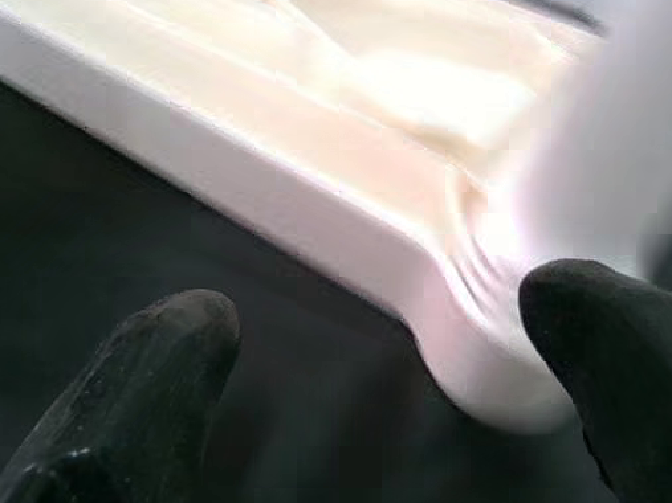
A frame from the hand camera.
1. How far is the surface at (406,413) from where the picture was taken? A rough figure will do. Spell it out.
six inches
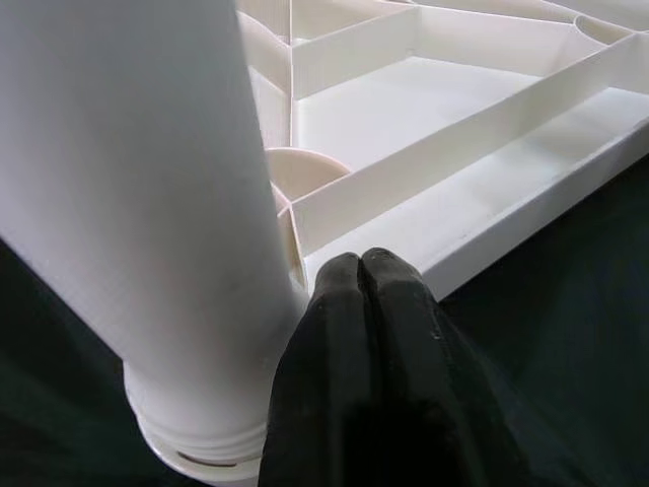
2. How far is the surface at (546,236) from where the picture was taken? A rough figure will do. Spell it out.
seven inches
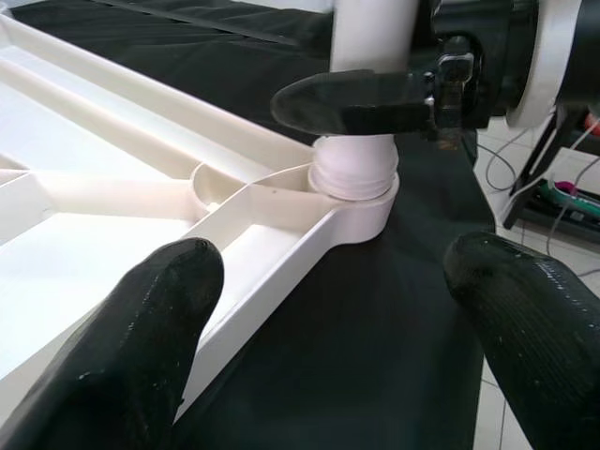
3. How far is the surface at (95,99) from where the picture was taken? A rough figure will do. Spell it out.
twelve inches
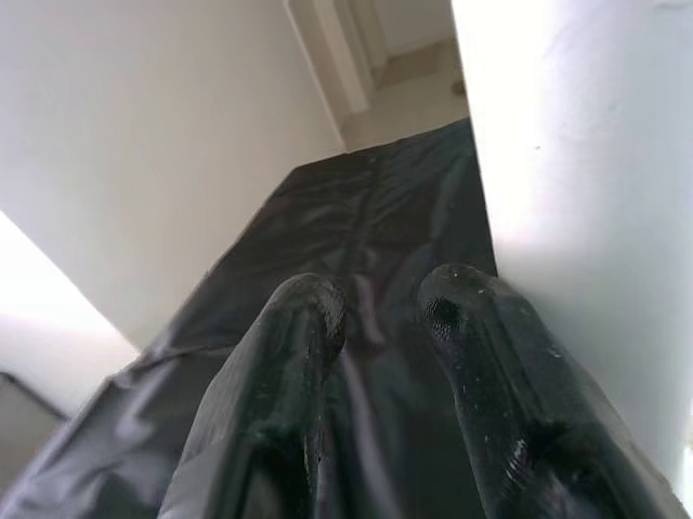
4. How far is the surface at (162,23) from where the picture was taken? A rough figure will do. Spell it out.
thirty-two inches
